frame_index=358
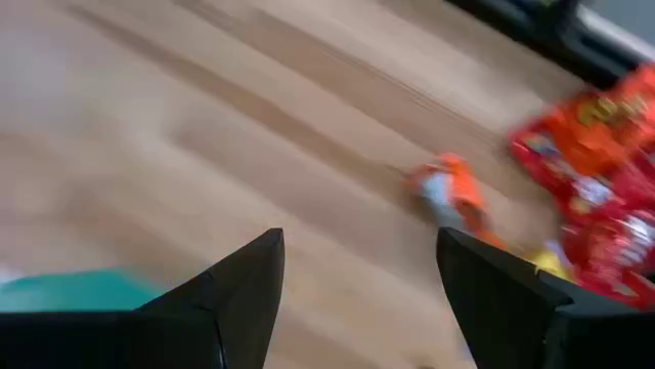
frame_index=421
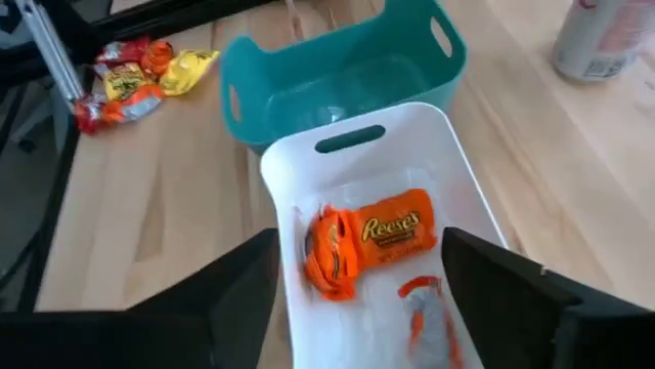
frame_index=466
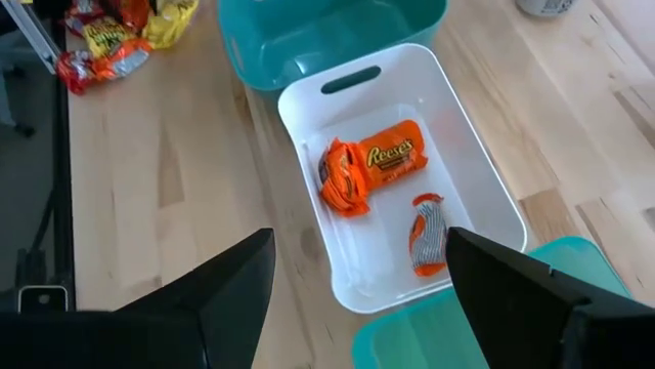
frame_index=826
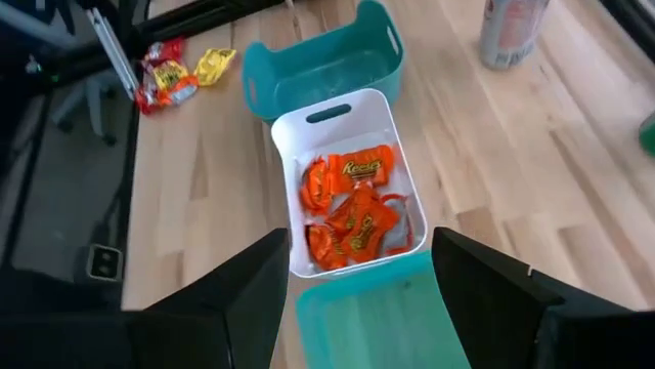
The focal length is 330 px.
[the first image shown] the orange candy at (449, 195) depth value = 21.6 centimetres
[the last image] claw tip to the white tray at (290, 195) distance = 28.4 centimetres
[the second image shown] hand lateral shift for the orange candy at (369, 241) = 1.7 centimetres right
